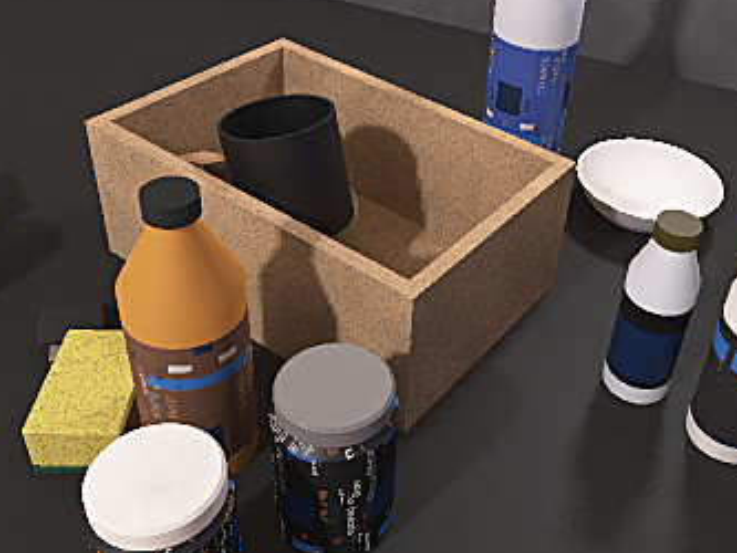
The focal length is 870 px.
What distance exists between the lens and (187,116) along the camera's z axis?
2.357 ft

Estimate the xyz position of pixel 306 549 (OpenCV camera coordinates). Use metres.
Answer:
(-0.033, 0.154, 0.516)

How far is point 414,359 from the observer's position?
0.556 m

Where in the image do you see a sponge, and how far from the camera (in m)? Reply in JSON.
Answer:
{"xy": [82, 403], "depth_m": 0.565}

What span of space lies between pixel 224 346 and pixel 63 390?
0.131 meters

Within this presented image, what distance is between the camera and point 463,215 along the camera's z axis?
725mm

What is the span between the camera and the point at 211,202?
0.606 metres

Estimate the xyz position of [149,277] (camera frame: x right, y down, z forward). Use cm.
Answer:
(-11.2, 0.0, 47.4)

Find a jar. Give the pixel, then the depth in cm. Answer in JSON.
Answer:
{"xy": [335, 450], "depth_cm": 46.1}

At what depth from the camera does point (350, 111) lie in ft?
2.466

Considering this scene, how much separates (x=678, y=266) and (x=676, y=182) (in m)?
0.293

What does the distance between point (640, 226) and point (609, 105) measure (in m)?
0.267

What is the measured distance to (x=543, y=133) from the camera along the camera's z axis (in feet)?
2.520

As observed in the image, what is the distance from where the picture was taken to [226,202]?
594 millimetres

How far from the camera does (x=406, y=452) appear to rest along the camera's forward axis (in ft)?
1.913
